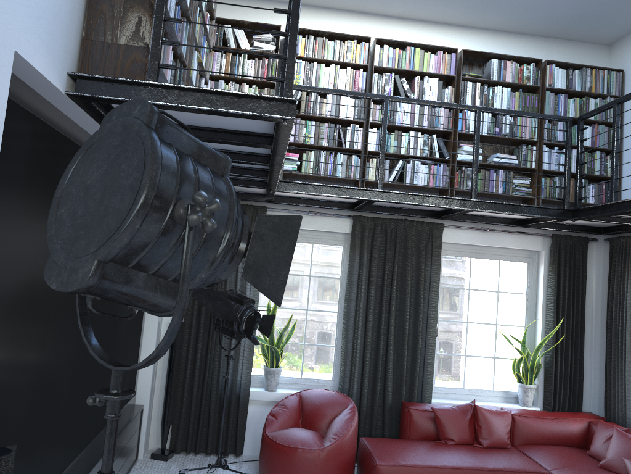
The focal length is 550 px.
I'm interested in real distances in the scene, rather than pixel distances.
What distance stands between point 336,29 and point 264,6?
776mm

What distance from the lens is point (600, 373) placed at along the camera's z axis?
5665mm

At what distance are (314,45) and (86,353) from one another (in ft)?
11.6

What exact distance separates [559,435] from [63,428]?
4.33 metres

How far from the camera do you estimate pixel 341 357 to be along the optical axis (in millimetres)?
5374

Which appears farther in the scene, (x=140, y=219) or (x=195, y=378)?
(x=195, y=378)

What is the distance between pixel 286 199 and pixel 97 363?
247cm

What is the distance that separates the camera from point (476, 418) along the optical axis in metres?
4.91

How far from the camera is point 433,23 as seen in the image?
583cm

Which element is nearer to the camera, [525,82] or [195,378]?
[195,378]

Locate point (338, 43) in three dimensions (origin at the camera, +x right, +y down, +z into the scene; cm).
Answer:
(23, -170, 542)

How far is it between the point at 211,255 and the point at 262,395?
4516 millimetres

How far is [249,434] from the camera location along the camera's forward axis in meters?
5.24

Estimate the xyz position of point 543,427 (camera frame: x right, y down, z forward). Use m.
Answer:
(2.14, 1.99, 5.12)

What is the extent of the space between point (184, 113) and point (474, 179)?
291 centimetres

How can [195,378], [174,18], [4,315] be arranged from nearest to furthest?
[4,315] < [174,18] < [195,378]

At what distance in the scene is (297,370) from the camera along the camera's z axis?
549 centimetres

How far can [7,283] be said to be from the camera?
2.14 metres

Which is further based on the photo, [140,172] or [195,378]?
[195,378]

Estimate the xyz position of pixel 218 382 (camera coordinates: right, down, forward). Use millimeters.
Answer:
(-919, 1588, 5172)

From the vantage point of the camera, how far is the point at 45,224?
2.47m

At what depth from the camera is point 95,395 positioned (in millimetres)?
1015

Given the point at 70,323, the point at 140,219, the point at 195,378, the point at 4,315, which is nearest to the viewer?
the point at 140,219
